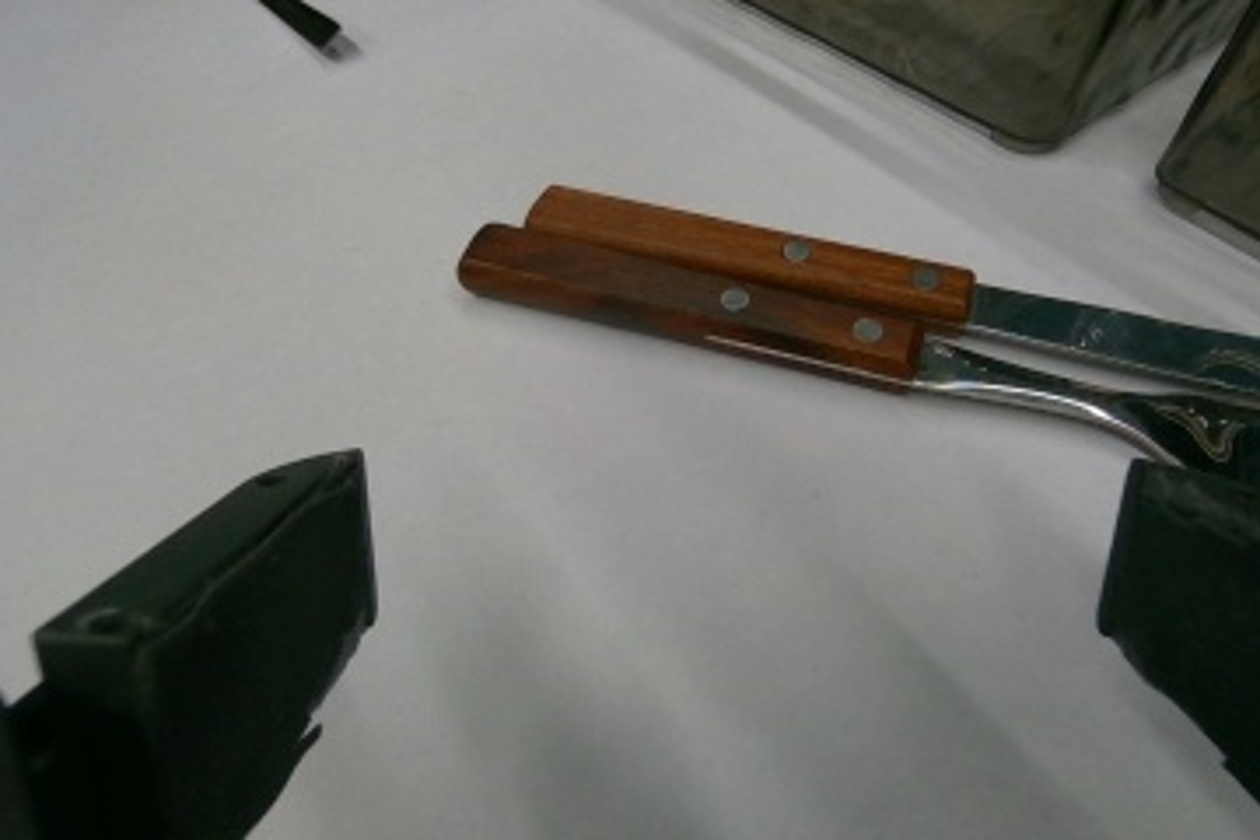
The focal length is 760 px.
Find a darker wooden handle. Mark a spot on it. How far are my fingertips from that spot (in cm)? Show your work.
Where the fingertips would meet: at (716, 479), depth: about 11.2 cm
Darker wooden handle: at (537, 271), depth: about 15.9 cm
Ahead = object depth - fingertip depth = 15.9 - 11.2 = 4.7 cm
Right of the fingertips: about -3.4 cm
Down from the fingertips: about -4.0 cm
Total distance = sqrt(ahead^2 + right^2 + down^2) = sqrt(4.7^2 + (-3.4)^2 + (-4.0)^2) = 7.0 cm
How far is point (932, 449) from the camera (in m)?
0.139
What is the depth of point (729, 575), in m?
0.127
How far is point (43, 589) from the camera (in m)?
0.133
